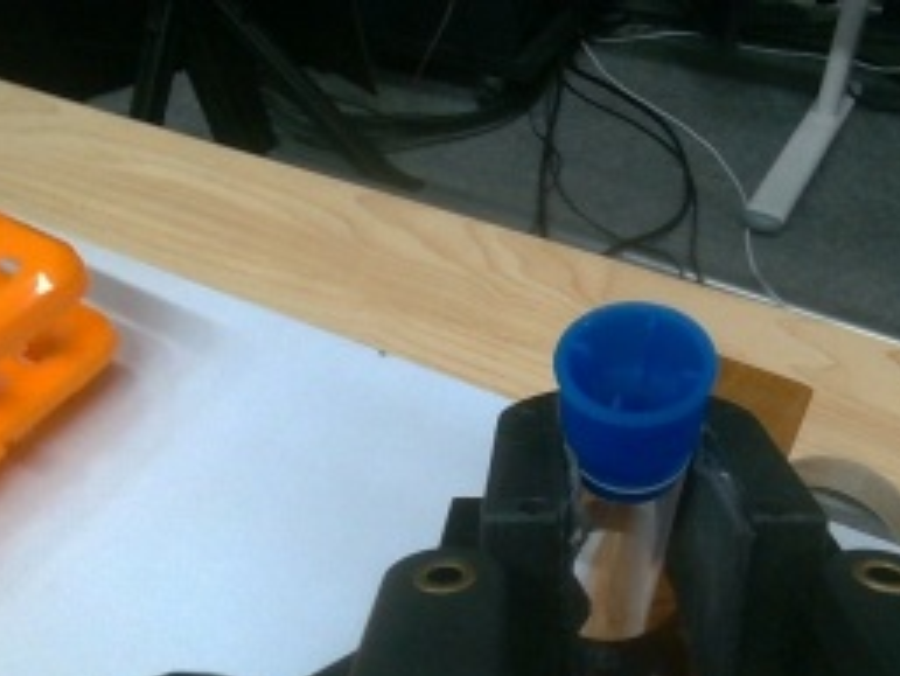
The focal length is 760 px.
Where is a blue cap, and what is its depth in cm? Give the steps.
Location: (635, 355)
Edge pixels: (635, 302), (635, 499)
Span in pixels = 499 - 302 = 197 px
True span ~ 1.8 cm
Depth = focal length * true span / span in pixels = 760 * 1.8 / 197 = 6.9 cm
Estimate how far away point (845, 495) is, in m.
0.234
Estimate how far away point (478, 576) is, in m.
0.067
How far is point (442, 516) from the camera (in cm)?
21.4
